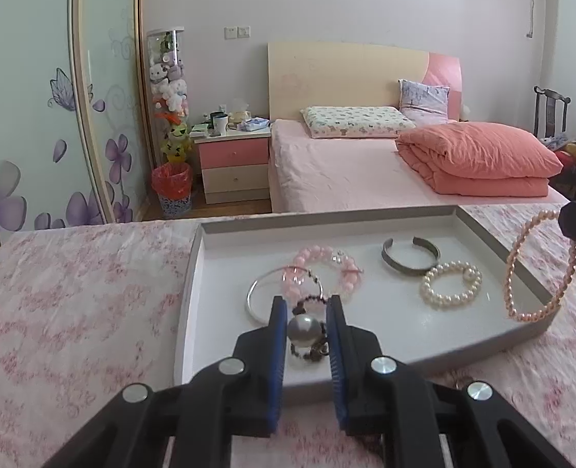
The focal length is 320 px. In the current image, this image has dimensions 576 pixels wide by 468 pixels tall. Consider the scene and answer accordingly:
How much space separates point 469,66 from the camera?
6.584 feet

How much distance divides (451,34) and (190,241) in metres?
2.569

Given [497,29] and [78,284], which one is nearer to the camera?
[78,284]

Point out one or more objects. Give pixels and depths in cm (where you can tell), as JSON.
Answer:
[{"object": "grey metal cuff", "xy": [411, 253], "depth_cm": 33.8}, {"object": "shallow white tray", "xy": [195, 294], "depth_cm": 28.0}, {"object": "pink floral cloth", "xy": [51, 330], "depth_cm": 24.0}, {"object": "white pearl bracelet", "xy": [451, 284]}, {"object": "dark beaded bracelet", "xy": [308, 346]}, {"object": "thin silver bangle", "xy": [256, 300]}]

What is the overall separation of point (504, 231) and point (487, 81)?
255.5 centimetres

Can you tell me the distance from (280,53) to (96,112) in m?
1.214

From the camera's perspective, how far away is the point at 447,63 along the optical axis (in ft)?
6.335

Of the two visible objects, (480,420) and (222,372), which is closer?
(480,420)

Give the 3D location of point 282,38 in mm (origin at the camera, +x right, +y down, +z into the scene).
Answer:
(-54, -1315, 1845)

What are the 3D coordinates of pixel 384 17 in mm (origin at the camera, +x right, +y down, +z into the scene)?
(671, -1549, 1797)

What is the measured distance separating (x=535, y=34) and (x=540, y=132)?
3.476 feet

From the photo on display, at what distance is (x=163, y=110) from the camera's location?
182.3cm

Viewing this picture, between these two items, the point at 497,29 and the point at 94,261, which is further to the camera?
the point at 497,29

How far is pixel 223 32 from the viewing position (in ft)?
5.817

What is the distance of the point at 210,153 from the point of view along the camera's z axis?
186.3 centimetres

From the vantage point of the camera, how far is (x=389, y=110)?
1930 mm

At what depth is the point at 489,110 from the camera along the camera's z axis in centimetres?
222.4

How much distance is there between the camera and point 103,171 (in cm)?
138.7
